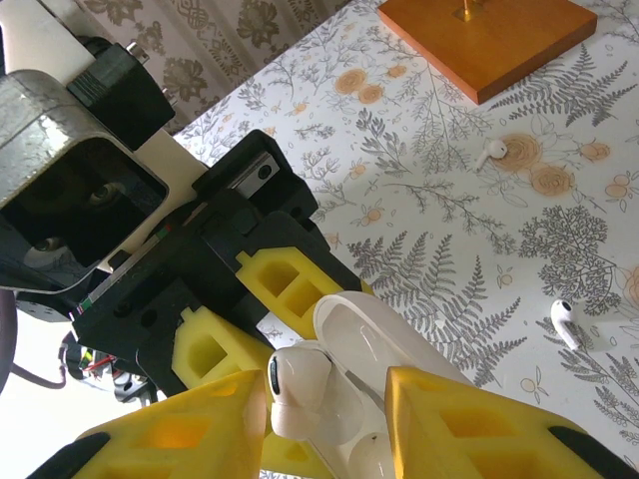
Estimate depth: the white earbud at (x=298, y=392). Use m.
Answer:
0.098
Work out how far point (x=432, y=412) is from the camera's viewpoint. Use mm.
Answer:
69
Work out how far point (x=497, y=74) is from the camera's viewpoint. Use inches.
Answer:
14.0
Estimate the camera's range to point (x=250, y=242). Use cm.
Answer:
12.3
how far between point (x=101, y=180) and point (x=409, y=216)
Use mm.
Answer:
285
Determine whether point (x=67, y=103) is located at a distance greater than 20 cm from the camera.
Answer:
nope
